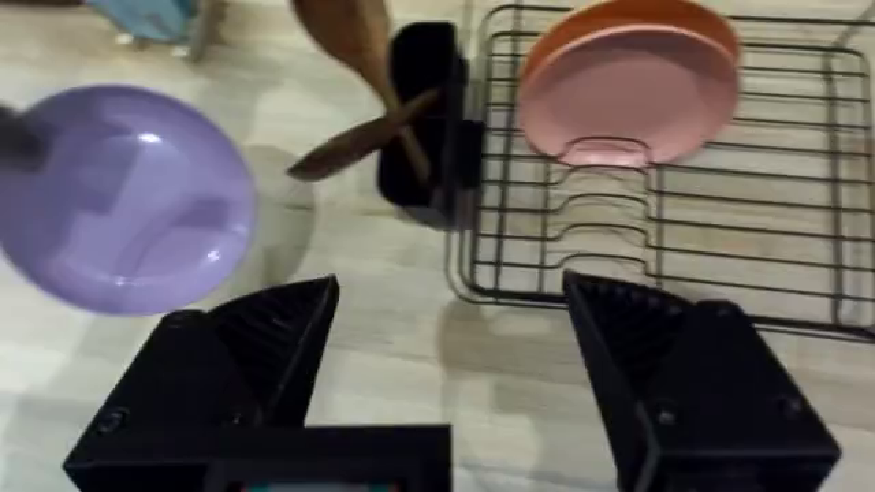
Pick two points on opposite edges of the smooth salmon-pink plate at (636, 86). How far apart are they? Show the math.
Actual size ≈ 17.4 cm
Opposite edges: (518, 95), (737, 95)
Apparent size = 737 - 518 = 219 px
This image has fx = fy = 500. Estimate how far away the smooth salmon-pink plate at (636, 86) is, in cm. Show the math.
Depth = focal length · actual size / apparent size = 500 · 17.4 / 219 = 39.7 cm
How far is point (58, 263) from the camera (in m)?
0.37
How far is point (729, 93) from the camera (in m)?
0.40
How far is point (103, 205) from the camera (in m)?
0.39
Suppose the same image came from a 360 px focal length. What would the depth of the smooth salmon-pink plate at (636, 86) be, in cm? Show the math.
Depth = focal length · actual size / apparent size = 360 · 17.4 / 219 = 28.6 cm
